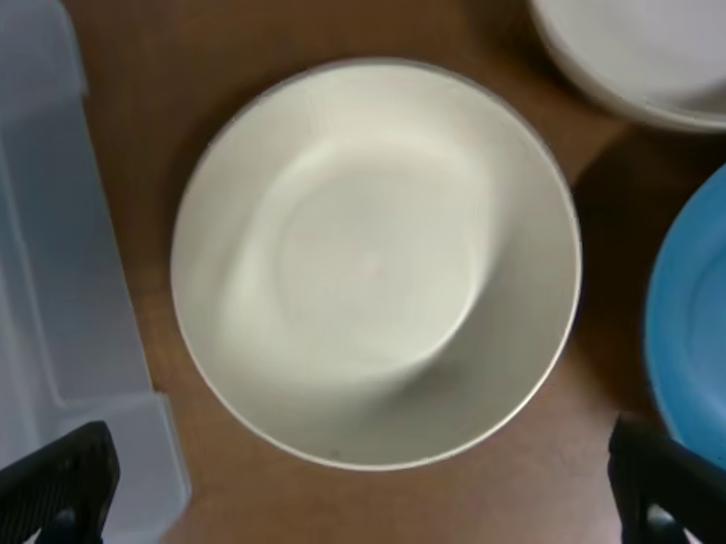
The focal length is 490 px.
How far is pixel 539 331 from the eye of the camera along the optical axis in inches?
10.00

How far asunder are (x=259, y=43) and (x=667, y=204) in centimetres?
26.5

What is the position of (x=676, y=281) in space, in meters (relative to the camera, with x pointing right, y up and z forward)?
(0.164, -0.005, 0.259)

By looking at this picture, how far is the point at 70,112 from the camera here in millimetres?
321

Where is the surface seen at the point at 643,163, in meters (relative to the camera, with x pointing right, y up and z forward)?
(0.160, 0.062, 0.282)

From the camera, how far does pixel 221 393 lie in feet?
0.825

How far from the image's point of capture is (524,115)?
29.1 centimetres

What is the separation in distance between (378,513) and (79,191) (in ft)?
0.902

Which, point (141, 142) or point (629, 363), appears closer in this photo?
point (629, 363)

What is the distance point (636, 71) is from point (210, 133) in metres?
0.259

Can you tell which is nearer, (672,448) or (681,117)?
(672,448)

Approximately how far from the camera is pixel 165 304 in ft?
0.992

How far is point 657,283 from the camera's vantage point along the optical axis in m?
0.233

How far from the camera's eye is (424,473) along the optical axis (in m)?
0.278

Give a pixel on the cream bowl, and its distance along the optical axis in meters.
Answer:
[374, 260], 0.292 meters

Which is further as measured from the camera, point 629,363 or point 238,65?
point 238,65

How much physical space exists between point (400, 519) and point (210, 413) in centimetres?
12.6

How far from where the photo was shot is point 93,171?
1.036 ft
